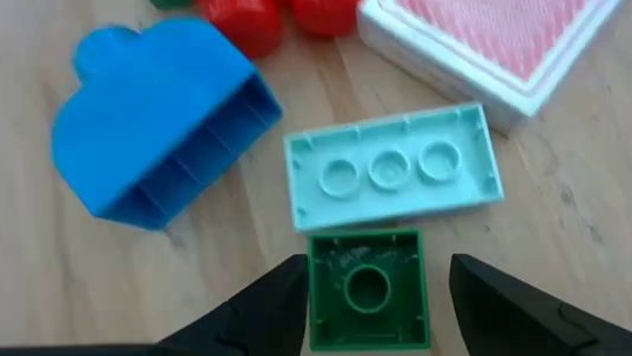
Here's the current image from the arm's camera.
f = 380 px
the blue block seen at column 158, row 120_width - 6.2 cm.
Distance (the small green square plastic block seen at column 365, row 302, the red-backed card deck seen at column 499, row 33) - 9.1 cm.
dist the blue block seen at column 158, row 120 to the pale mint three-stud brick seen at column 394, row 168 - 7.1 cm.
